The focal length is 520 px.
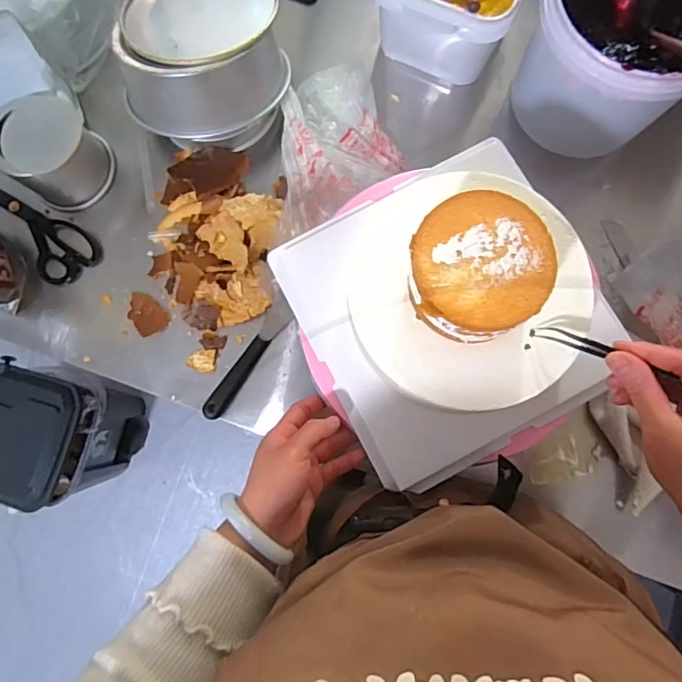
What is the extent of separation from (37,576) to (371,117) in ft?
4.472

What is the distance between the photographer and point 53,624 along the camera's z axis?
52.93 inches

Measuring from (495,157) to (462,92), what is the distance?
282 millimetres

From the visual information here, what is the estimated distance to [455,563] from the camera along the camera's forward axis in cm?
35.5

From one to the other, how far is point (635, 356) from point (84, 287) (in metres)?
0.613

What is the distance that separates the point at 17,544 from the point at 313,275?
1.277m

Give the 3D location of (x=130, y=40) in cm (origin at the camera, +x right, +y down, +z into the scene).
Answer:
(-23.9, -34.3, 56.3)

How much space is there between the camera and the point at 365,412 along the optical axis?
0.496 meters

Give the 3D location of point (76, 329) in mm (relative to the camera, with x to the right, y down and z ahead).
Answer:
(-335, -17, 660)

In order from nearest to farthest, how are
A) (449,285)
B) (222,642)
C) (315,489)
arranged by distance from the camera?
1. (449,285)
2. (222,642)
3. (315,489)

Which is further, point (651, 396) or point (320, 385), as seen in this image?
point (320, 385)

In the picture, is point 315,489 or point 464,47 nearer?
point 315,489

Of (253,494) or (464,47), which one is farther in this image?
(464,47)

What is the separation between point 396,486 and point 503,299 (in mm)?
216

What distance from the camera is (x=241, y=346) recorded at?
642 mm

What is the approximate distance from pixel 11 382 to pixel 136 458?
39.4cm

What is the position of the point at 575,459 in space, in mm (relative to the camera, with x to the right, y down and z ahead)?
(267, 131, 607)

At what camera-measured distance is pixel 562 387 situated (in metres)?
0.480

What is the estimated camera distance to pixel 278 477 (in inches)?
17.11

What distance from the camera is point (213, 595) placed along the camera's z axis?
0.403m

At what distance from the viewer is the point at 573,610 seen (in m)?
0.321

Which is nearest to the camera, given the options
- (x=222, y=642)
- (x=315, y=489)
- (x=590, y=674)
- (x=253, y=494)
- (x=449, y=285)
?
(x=590, y=674)

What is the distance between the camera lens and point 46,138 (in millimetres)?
585
